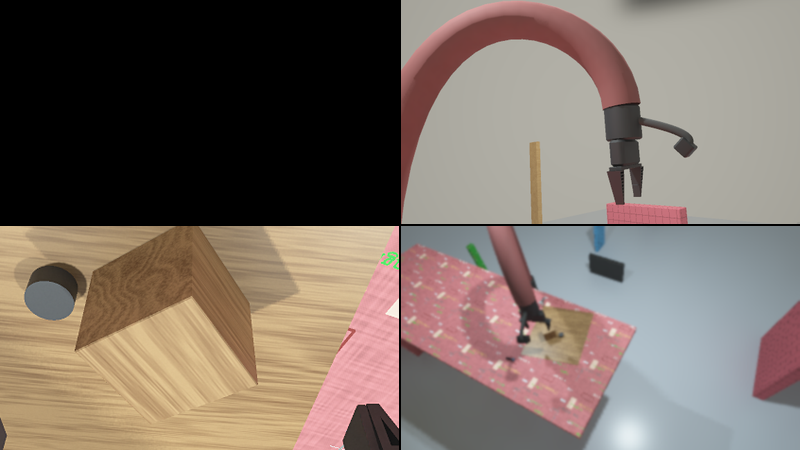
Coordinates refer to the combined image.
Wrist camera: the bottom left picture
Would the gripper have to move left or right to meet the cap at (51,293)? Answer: Left, judging by the image.
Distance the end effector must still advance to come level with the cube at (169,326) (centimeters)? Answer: Around 6.9 cm to go.
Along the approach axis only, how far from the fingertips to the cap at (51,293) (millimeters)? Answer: I'd say 111 mm.
